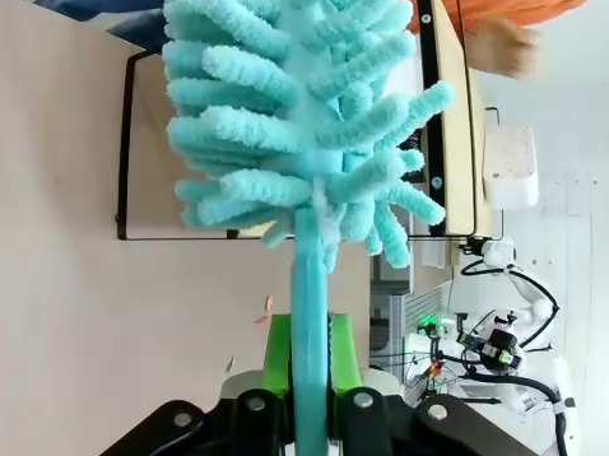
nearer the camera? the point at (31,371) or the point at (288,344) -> The point at (288,344).
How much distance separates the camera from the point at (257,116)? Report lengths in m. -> Approximately 0.105 metres.
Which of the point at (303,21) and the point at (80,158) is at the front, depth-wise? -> The point at (303,21).
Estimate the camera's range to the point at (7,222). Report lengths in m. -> Approximately 0.350 metres.
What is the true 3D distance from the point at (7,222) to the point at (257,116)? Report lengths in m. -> Approximately 0.351 metres.
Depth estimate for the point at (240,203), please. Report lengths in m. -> Approximately 0.110 metres.
